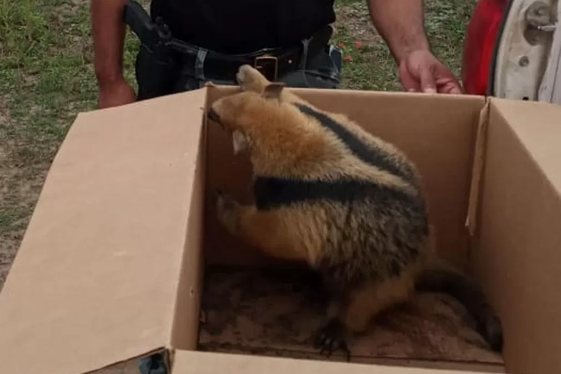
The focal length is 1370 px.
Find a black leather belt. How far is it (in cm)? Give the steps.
Position in the image: (256, 59)
Edges: (181, 62), (324, 47)
Span in pixels = √((324 - 181)² + (62 - 47)²) = 144 px
True span ≈ 31.0 cm
Distance = focal length · true span / span in pixels = 1370 · 31.0 / 144 = 294.9 cm
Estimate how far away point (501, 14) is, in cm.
255.9
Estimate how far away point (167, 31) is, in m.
2.95
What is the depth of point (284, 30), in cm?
294.7
